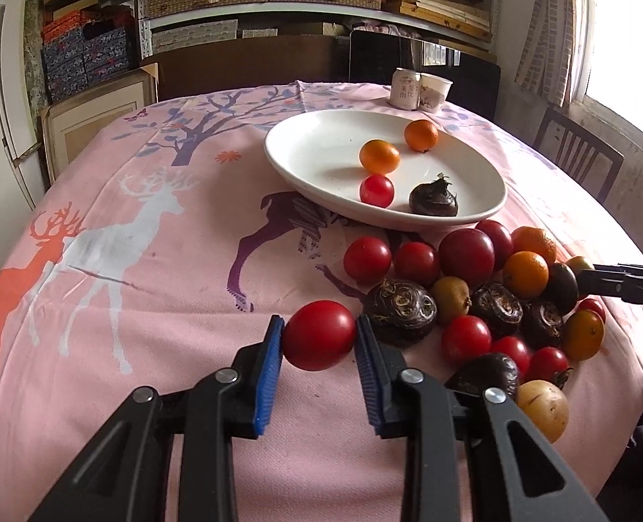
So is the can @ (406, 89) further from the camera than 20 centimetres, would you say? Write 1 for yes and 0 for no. 1
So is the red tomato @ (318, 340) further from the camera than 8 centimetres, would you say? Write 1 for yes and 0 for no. 1
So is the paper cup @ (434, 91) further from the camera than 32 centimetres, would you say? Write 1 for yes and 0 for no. 1
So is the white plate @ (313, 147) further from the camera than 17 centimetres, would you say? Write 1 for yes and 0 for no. 1
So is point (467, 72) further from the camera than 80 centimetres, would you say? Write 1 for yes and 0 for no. 1
